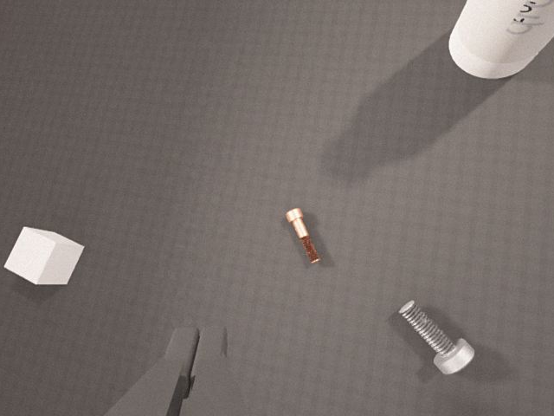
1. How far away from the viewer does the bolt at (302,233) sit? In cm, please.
about 20.5 cm
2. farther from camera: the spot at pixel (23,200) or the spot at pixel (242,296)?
the spot at pixel (23,200)
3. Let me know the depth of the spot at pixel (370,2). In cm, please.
about 23.8 cm
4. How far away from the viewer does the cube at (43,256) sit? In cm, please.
about 20.4 cm
